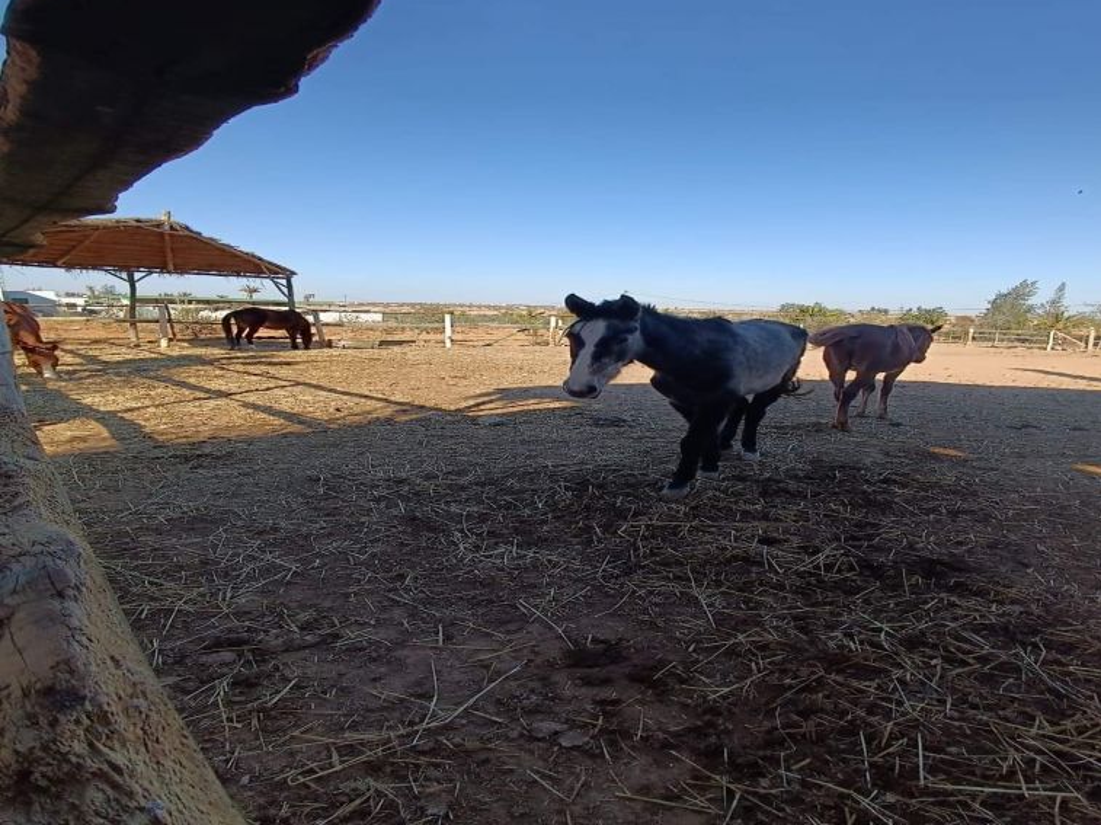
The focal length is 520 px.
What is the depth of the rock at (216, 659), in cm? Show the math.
Edge pixels: (198, 662), (238, 656)
Physical size ~ 19.1 cm
Size in pixels = sqrt((238 - 198)**2 + (662 - 656)**2) = 40 px
Depth = focal length * physical size / size in pixels = 520 * 19.1 / 40 = 248.3 cm
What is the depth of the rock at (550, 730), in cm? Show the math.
Edge pixels: (529, 730), (567, 729)
Physical size ~ 15.2 cm
Size in pixels = sqrt((567 - 529)**2 + (730 - 729)**2) = 38 px
Depth = focal length * physical size / size in pixels = 520 * 15.2 / 38 = 208.0 cm
